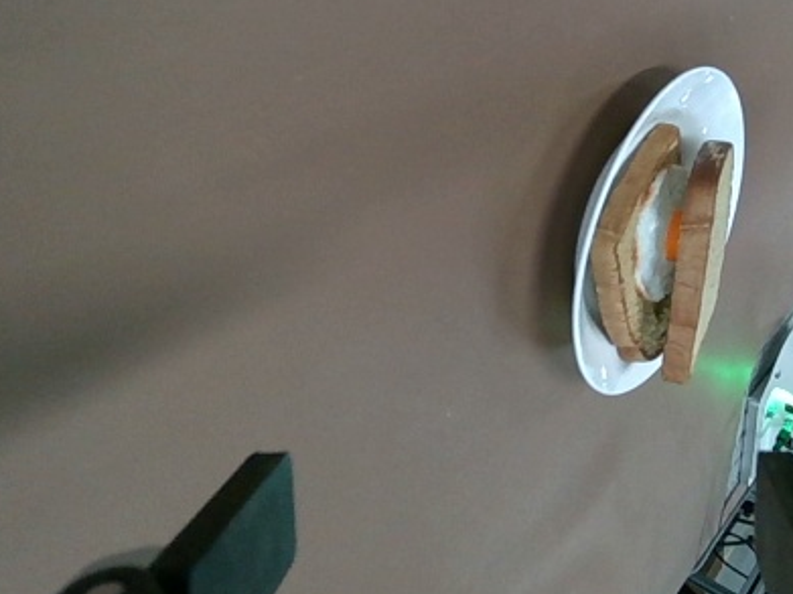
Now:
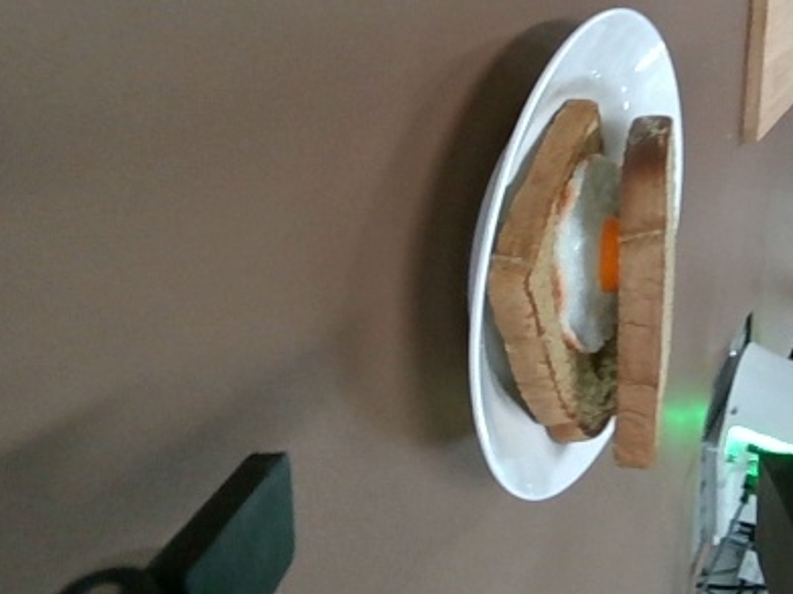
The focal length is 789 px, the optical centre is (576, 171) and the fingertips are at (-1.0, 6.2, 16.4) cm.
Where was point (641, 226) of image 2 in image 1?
[696, 220]
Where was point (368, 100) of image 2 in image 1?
[532, 127]
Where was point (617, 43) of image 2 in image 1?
[701, 88]
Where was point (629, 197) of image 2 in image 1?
[690, 200]
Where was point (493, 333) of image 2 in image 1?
[590, 280]
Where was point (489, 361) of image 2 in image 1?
[585, 299]
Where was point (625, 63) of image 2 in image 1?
[706, 100]
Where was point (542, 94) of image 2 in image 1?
[643, 122]
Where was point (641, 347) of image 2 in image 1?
[687, 301]
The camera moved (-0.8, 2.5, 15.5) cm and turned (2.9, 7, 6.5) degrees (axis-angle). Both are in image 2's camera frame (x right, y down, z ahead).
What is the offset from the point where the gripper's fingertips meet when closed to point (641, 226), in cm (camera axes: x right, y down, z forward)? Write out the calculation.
Match in image 1: (696, 220)
Lens distortion: small
Corrected for the turn = (696, 220) rotated by (-2.9, -7, -6.5) degrees = (606, 251)
Shift in x = 606 - 641 = -35 px
Pixels from centre = 606 - 576 = 30 px
Depth = (focal length * move right - pixels from centre * move ahead) / shift = (789 * (-0.8) - 30 * 15.5) / (-35) = (-631.2 - 465) / (-35) = -1096.2 / (-35) = 31.3 cm
Right of the camera = (x - centre x) * depth / focal length = (641 - 576) * 31.3 / 789 = 2.6 cm
Down from the camera = (y - centre y) * depth / focal length = (226 - 171) * 31.3 / 789 = 2.2 cm
Offset = (right, down, depth) - fingertips = (2.6, 2.2, 31.3) - (-1.0, 6.2, 16.4) = (3.6, -4.0, 14.9) cm
Would closing now pinch that exact spot? no
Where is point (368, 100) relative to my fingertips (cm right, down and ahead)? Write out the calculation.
Match in image 1: (532, 127)
Lens distortion: small
Corrected for the turn = (532, 127) rotated by (-2.9, -7, -6.5) degrees = (432, 177)
Shift in y = 177 - 100 = 77 px
Pixels from centre = 177 - 171 = 6 px
Depth = (focal length * move down - pixels from centre * move ahead) / shift = (789 * 2.5 - 6 * 15.5) / 77 = (1972.5 - 93) / 77 = 1879.5 / 77 = 24.4 cm
Right of the camera = (x - centre x) * depth / focal length = (368 - 576) * 24.4 / 789 = -6.4 cm
Down from the camera = (y - centre y) * depth / focal length = (100 - 171) * 24.4 / 789 = -2.2 cm
Offset = (right, down, depth) - fingertips = (-6.4, -2.2, 24.4) - (-1.0, 6.2, 16.4) = (-5.4, -8.4, 8.0) cm
Would closing now pinch that exact spot? no
